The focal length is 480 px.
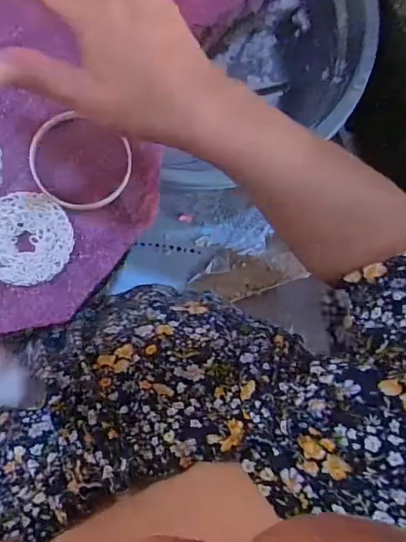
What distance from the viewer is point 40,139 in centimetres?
42.8

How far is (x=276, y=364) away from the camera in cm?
29.7

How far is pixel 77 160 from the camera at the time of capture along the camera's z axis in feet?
1.419

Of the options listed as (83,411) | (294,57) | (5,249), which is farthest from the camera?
(294,57)

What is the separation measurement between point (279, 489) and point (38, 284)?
278 mm

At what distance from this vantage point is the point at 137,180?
0.432m

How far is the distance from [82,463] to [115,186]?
0.813 feet

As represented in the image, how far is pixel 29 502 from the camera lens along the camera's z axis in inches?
10.17

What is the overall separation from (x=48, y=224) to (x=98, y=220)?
4.4 cm

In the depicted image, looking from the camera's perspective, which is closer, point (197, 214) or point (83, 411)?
point (83, 411)

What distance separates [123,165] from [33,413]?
229mm

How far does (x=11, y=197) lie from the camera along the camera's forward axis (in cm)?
42.2

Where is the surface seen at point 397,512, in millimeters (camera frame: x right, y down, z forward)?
(83, 103, 207)

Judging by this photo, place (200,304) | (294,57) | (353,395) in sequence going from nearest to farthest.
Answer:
(353,395) → (200,304) → (294,57)

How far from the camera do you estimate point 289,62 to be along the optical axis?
0.666m

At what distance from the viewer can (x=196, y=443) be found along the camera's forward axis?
0.257 m

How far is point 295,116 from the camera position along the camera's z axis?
637 mm

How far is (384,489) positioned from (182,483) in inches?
3.91

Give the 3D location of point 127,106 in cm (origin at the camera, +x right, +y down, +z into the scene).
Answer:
(-3.9, -8.4, 24.9)

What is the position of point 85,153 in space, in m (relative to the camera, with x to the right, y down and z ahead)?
(-0.106, -0.106, 0.434)

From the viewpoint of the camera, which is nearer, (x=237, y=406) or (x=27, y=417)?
(x=237, y=406)

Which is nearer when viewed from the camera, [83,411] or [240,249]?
[83,411]

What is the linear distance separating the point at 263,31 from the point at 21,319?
521 millimetres
